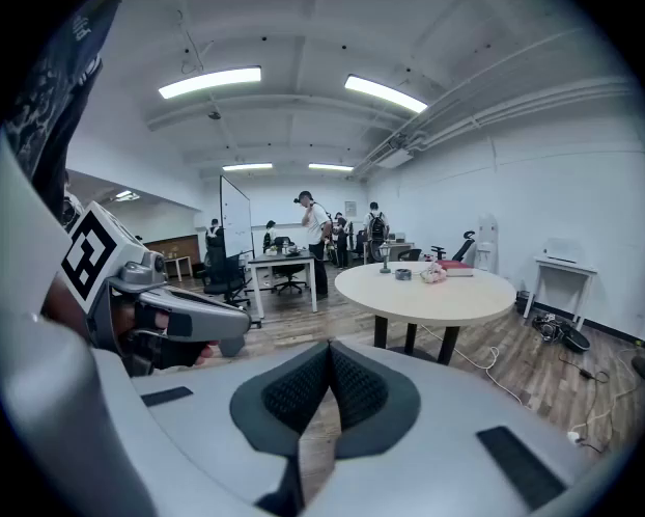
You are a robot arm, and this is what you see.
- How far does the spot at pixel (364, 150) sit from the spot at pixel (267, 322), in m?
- 4.919 m
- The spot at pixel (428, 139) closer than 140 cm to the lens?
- no
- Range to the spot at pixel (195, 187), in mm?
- 4007 mm
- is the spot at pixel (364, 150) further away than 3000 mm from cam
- yes
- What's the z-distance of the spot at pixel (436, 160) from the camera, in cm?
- 274.9 cm
